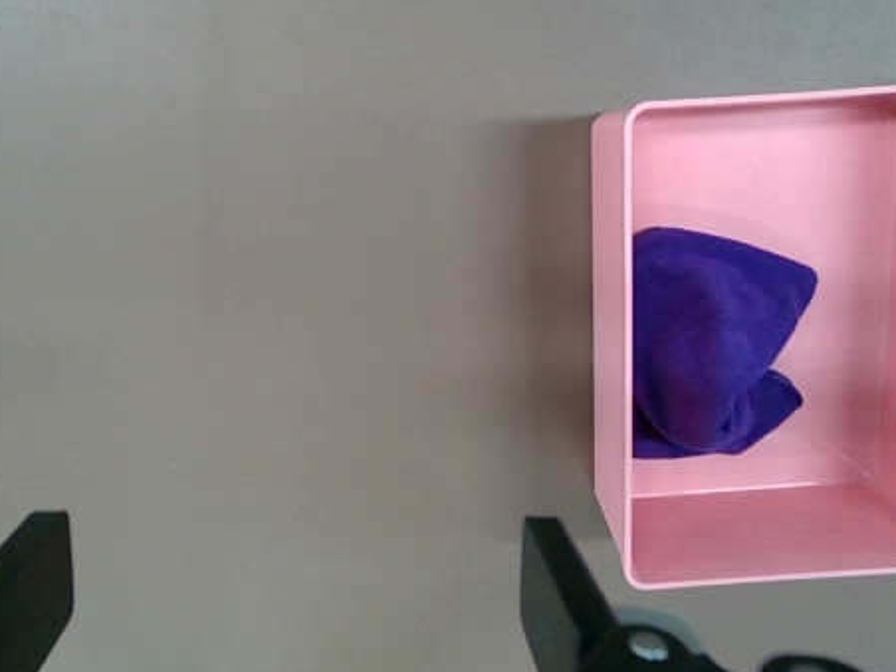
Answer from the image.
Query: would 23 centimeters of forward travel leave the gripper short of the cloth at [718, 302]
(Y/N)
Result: Y
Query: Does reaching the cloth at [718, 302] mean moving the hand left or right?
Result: right
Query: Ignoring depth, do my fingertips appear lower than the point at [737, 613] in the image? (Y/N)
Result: N
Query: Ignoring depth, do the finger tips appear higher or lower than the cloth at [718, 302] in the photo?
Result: lower
